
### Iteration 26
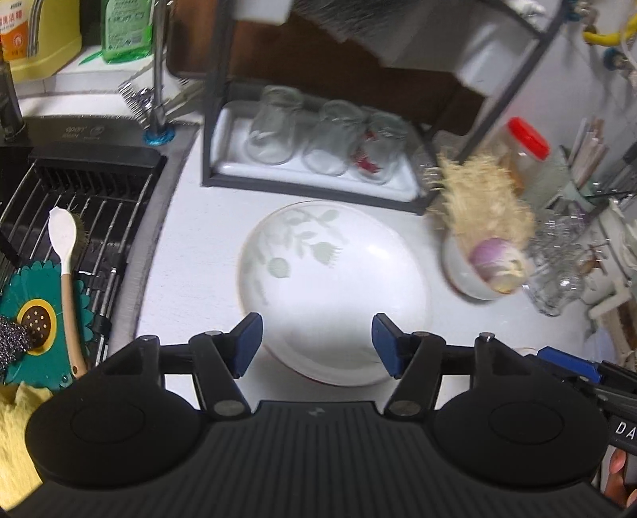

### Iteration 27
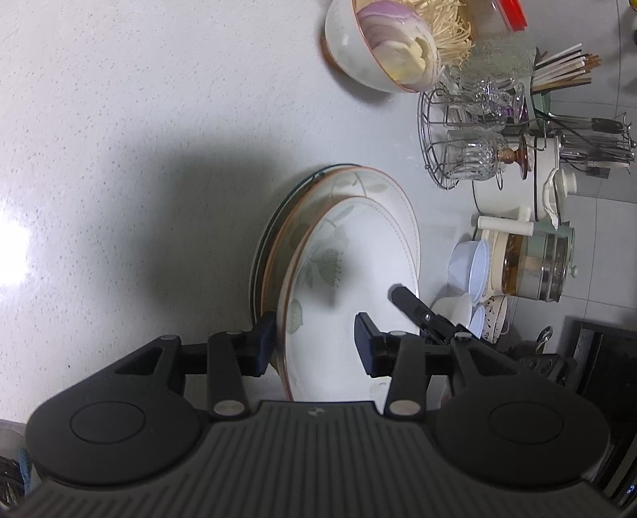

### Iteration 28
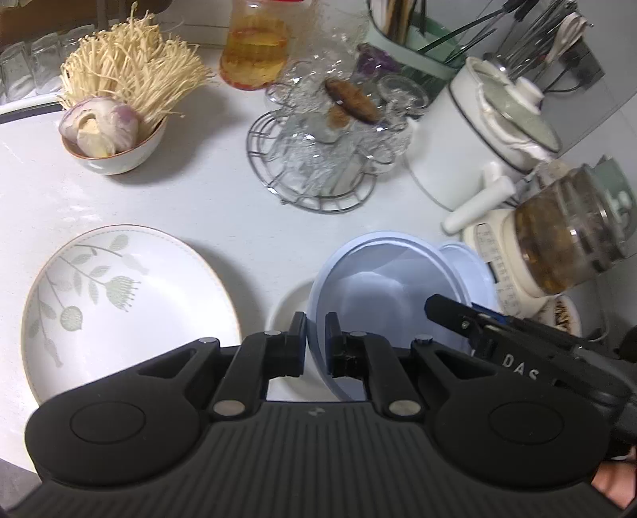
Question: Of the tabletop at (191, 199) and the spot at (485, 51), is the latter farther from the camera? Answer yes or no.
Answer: yes

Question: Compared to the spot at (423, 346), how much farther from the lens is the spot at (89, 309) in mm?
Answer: about 94 mm

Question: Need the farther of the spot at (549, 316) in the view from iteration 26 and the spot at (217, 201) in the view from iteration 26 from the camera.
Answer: the spot at (549, 316) in the view from iteration 26

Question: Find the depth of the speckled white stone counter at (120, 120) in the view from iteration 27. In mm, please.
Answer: about 133 mm

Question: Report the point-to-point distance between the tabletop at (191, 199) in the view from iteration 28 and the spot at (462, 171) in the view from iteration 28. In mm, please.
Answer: about 326 mm

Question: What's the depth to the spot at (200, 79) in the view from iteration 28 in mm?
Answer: about 243 mm

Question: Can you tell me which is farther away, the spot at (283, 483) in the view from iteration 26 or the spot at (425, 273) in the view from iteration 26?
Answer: the spot at (425, 273) in the view from iteration 26

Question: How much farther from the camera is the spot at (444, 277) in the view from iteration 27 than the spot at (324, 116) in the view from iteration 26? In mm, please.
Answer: 131 mm

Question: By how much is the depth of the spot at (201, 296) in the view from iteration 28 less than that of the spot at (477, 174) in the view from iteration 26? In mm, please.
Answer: 67 mm

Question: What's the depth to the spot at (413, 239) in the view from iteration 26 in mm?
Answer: about 374 mm

